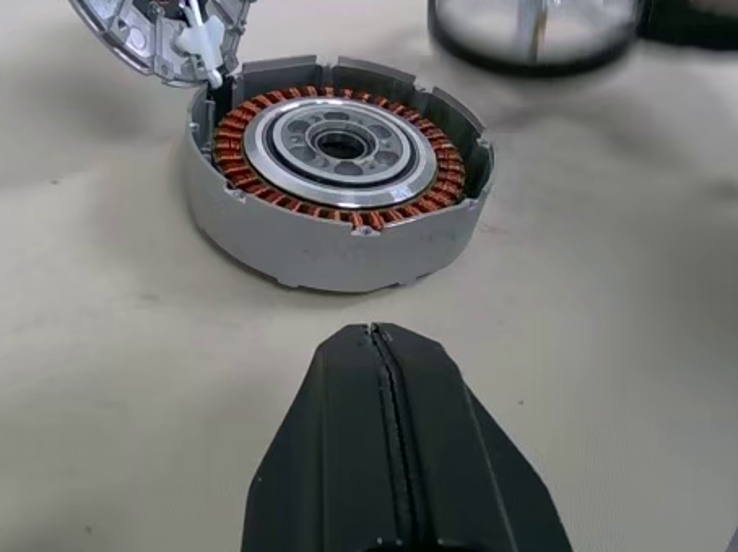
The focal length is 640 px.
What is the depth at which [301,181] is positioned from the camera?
7.07 inches

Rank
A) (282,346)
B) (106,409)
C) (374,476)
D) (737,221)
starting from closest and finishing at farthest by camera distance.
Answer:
(374,476)
(106,409)
(282,346)
(737,221)

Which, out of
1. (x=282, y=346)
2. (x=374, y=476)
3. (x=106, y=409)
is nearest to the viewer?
(x=374, y=476)

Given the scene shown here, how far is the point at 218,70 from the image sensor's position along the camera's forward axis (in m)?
0.20

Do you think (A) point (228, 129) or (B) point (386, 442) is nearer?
(B) point (386, 442)

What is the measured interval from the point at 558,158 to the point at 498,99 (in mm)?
40

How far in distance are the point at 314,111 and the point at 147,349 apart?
0.10 meters

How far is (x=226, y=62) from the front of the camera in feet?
0.68

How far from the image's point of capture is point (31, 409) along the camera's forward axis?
5.36 inches

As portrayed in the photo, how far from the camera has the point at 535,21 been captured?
0.822 feet

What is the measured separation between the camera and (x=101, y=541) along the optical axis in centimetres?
11.8

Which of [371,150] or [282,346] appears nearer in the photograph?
[282,346]

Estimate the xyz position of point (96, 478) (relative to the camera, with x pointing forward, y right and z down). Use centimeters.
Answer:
(12.8, -5.7, 4.2)

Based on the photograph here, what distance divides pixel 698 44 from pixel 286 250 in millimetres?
171

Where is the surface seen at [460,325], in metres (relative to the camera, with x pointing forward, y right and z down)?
(0.182, 0.025, 0.014)

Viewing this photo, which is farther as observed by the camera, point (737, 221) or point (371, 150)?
point (737, 221)

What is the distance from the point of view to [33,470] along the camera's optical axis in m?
0.13

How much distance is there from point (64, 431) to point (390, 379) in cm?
9.3

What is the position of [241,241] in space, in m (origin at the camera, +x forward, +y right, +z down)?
(0.173, -0.035, -0.009)

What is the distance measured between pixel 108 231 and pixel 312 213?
6.2 cm

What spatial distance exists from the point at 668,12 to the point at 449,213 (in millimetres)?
129

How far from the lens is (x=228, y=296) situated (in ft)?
0.57

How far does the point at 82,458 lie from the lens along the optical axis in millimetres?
130
